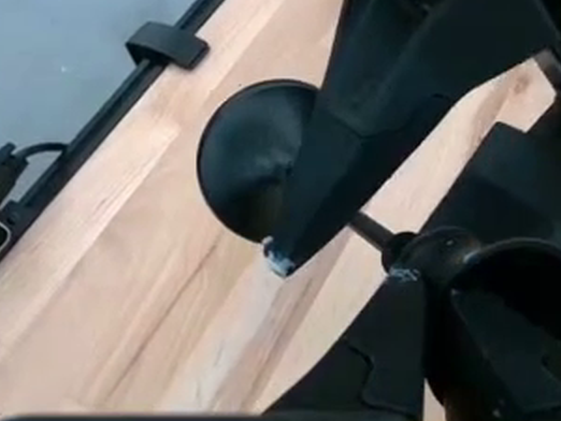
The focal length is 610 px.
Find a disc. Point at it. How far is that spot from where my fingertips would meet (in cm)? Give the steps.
Where the fingertips would meet: pixel (423, 292), depth ≈ 10.9 cm
Disc: pixel (251, 143), depth ≈ 15.2 cm
Ahead = object depth − fingertip depth = 15.2 − 10.9 = 4.3 cm
Right of the fingertips ≈ -3.9 cm
Down from the fingertips ≈ -3.0 cm
Distance = √(ahead² + right² + down²) = √(4.3² + (-3.9)² + (-3.0)²) = 6.5 cm
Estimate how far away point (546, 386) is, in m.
0.064
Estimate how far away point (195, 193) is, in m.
0.387
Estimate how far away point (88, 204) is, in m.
0.386
